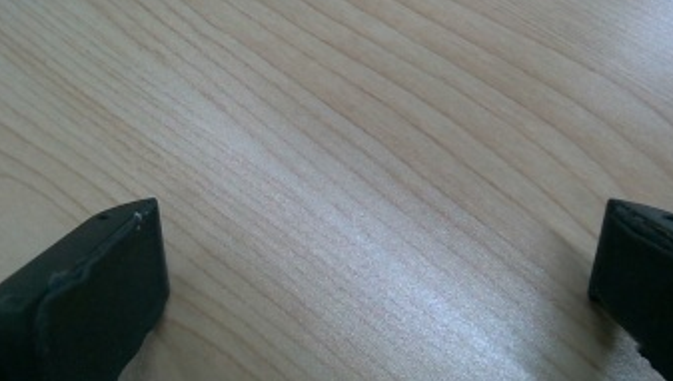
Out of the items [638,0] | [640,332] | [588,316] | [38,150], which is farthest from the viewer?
[638,0]

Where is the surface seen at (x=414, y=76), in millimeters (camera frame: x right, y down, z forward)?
(22, -32, 124)

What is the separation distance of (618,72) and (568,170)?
0.039m

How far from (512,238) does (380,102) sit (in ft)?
0.162

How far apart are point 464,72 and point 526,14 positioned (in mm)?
32

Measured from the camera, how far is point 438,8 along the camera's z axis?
0.445 ft

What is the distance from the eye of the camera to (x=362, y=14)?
0.135 m

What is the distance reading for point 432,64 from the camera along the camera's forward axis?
125mm

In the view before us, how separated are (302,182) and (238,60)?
0.148 ft

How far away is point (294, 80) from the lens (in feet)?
0.406

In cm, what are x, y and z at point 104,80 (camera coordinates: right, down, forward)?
(-6.7, -3.2, 12.5)

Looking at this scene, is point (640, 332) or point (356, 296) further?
point (356, 296)

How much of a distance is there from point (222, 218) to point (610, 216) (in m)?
0.081

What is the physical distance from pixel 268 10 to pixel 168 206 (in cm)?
7.0

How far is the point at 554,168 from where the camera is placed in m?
0.110

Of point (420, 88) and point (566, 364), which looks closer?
point (566, 364)

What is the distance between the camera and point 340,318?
94mm

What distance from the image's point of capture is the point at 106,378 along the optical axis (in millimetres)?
65

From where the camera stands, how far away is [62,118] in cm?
11.9

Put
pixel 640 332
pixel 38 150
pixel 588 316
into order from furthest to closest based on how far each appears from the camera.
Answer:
pixel 38 150, pixel 588 316, pixel 640 332

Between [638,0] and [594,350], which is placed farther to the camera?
[638,0]

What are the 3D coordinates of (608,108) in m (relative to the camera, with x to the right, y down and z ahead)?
(0.075, -0.023, 0.118)

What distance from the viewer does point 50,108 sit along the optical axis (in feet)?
0.395
